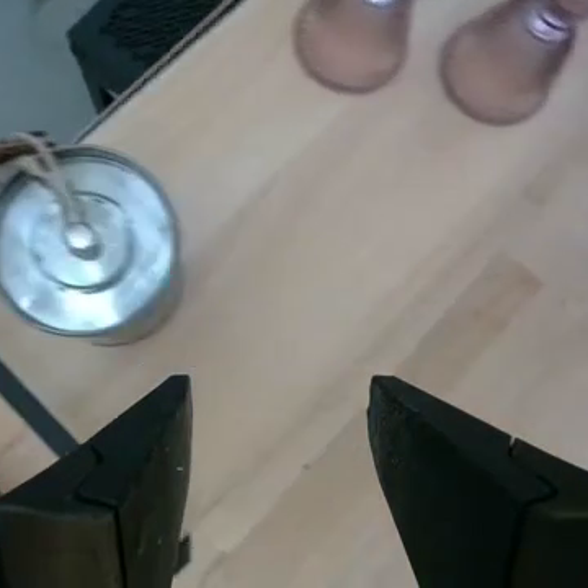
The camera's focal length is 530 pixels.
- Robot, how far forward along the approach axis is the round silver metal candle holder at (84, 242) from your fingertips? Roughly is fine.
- 10 cm
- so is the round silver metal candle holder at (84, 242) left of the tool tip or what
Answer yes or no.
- Yes
